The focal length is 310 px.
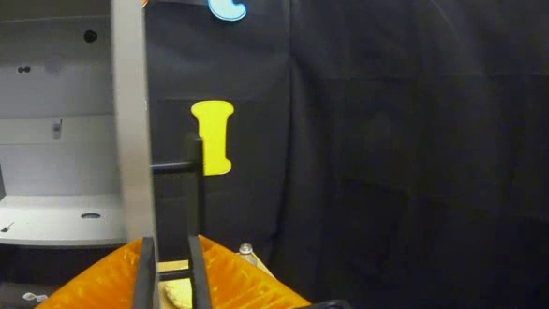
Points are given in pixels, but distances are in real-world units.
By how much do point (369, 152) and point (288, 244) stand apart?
2.087 ft

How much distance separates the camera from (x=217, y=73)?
1.07 m

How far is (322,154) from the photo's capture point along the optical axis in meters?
1.17

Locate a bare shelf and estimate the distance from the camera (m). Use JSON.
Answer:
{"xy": [49, 223], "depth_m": 0.464}

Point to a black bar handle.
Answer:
[191,181]

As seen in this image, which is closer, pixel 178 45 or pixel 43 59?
pixel 43 59

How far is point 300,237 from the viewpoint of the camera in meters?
1.30

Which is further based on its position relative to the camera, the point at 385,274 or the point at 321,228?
the point at 321,228

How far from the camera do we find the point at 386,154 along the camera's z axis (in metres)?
0.94

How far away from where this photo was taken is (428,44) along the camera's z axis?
75.0 centimetres

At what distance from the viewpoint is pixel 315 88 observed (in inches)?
45.40

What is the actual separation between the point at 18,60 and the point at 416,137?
3.601ft

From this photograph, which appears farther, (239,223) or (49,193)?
(239,223)

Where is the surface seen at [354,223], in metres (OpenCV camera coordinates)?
(0.301, 0.284, 1.063)

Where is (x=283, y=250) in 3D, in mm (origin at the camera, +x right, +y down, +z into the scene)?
(69, 510, 1381)

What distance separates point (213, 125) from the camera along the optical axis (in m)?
1.11

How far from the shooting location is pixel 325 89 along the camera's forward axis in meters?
1.11

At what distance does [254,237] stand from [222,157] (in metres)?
0.47

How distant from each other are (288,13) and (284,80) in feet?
1.07
